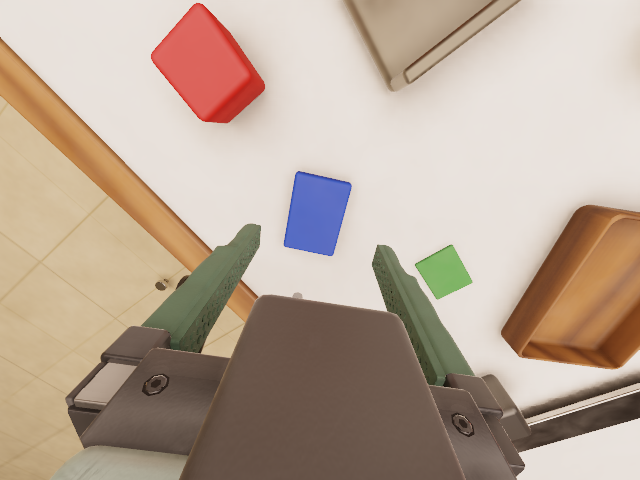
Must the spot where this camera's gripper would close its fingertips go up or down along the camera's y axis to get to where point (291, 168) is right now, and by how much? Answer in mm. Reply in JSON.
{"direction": "up", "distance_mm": 73}

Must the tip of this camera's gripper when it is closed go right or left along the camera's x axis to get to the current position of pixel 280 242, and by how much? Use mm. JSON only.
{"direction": "left", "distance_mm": 42}

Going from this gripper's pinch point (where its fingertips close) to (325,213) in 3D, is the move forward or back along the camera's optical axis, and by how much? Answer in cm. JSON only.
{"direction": "forward", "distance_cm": 6.8}

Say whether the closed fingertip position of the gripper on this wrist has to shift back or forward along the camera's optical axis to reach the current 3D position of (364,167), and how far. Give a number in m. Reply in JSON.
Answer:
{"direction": "forward", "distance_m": 0.060}

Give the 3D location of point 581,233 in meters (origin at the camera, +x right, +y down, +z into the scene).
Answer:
(0.252, -0.006, 0.230)

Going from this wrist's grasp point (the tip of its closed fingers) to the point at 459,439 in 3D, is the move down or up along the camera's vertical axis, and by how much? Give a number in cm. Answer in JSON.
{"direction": "down", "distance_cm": 3.8}

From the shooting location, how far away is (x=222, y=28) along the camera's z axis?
0.522 feet

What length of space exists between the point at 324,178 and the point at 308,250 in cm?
7.7

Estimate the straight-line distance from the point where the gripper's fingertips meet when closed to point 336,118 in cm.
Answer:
12.1

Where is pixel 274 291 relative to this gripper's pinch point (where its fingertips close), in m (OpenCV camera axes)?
(-0.054, 0.059, 0.123)

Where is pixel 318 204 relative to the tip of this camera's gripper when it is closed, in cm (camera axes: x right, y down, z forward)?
(0.0, -3.8, 6.4)

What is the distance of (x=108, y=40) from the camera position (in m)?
0.193

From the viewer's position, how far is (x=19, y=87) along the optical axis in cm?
20.4

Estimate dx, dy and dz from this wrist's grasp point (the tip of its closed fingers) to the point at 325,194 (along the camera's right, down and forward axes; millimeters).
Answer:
(7, -47, 60)

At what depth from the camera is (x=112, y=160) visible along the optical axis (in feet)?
0.745

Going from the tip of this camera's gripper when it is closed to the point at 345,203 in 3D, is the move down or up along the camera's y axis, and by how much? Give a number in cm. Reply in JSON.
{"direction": "up", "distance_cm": 3.9}

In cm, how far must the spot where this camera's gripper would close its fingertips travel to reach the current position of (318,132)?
11.2

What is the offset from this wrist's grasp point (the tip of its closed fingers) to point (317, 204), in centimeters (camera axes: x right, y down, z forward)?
(-0.1, -3.8, 6.4)

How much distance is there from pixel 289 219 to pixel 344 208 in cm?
5.6

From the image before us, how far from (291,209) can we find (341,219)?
51 millimetres
